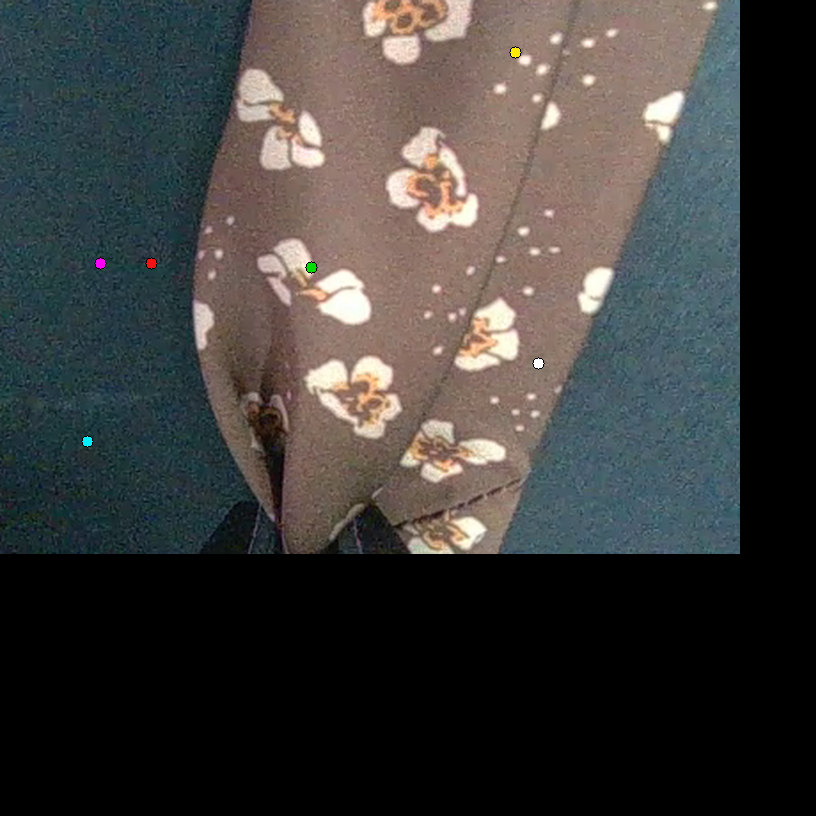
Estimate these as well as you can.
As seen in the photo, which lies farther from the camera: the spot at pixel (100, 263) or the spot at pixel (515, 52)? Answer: The spot at pixel (100, 263).
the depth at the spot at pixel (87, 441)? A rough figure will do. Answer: 4 inches.
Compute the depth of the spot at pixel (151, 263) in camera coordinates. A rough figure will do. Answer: 4 inches.
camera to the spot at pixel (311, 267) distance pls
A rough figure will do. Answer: 3 inches.
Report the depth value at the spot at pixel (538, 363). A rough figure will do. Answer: 3 inches.
